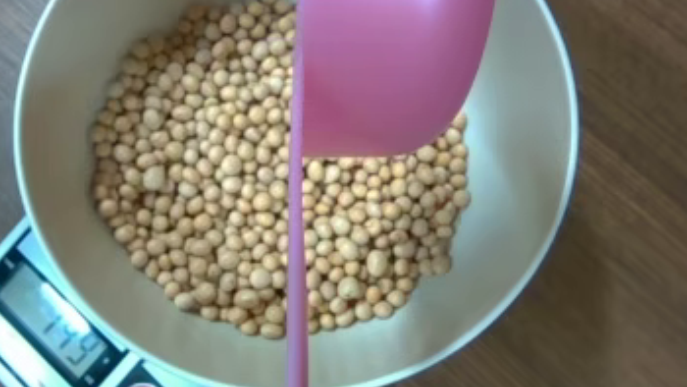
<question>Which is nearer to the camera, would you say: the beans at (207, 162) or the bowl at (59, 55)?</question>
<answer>the bowl</answer>
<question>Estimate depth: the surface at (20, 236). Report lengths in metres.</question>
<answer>around 0.26m</answer>
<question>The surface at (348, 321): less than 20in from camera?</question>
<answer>yes</answer>
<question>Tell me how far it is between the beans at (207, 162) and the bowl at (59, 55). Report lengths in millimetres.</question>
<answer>around 61mm</answer>
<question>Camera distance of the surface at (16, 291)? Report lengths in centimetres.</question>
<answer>around 26cm</answer>
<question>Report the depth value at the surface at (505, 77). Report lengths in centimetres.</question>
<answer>around 22cm</answer>
